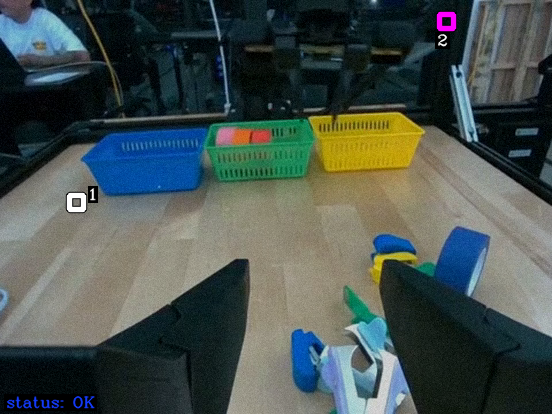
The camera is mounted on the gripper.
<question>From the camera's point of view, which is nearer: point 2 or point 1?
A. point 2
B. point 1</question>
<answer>B</answer>
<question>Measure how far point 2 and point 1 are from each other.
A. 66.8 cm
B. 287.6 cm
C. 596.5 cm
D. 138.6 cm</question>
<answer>A</answer>
